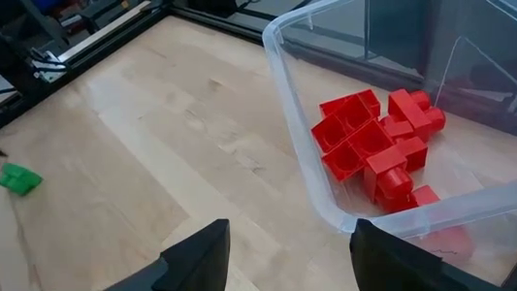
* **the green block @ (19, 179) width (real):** 3.9 cm
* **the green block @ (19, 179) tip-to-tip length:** 5.9 cm
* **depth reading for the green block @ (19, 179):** 49.1 cm
